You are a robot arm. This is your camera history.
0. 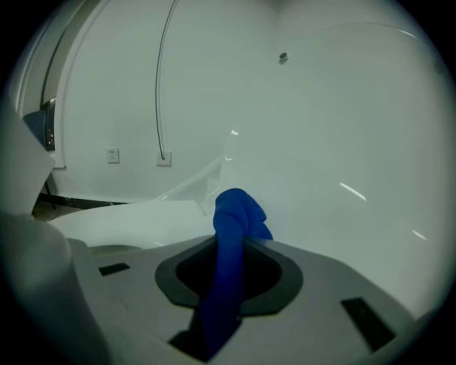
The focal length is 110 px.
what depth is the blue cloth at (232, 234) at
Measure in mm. 97
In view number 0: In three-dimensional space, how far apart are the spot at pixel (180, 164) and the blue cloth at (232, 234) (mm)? 647
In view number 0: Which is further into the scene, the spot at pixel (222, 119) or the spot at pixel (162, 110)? spot at pixel (222, 119)
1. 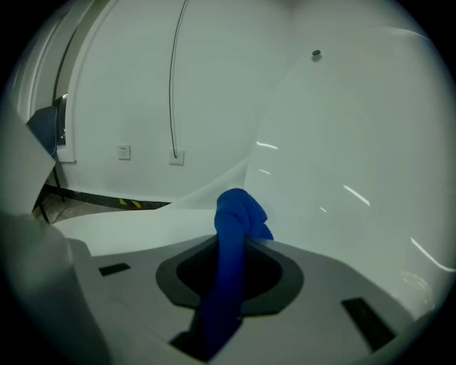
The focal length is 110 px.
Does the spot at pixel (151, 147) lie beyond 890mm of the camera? No.
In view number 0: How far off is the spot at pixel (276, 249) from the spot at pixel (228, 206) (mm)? 59
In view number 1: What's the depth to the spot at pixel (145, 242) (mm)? 99
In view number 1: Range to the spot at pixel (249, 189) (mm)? 164
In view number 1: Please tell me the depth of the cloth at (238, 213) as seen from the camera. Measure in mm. 106
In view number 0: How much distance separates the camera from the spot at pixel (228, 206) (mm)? 109
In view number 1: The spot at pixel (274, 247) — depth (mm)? 74
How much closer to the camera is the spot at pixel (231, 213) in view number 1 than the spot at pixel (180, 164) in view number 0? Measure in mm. 532
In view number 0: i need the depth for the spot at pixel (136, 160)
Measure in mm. 524
